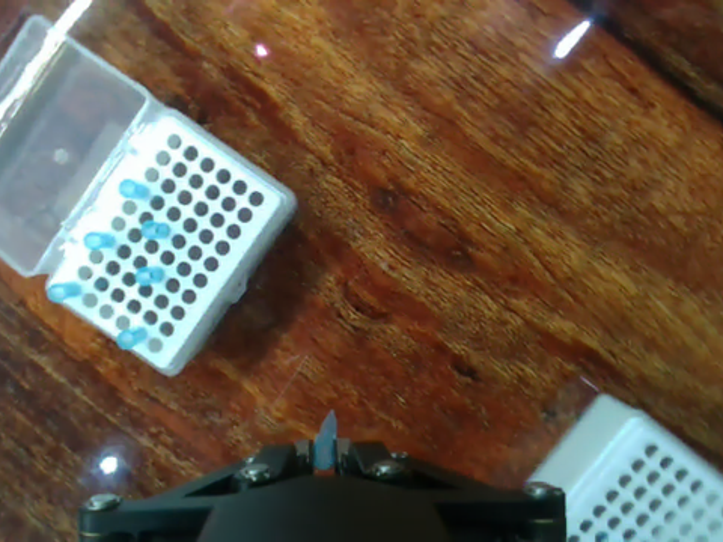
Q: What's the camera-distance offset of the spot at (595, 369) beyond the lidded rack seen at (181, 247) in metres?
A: 0.063 meters.
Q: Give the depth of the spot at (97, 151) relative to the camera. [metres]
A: 0.412 meters.
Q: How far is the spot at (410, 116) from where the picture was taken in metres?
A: 0.413 meters.
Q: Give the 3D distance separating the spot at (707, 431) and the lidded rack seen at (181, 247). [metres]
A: 0.332 meters.
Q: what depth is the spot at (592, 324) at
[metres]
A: 0.421 meters.
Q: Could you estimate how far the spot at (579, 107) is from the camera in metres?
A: 0.414 meters.
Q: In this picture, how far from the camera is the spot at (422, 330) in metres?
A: 0.421 meters.
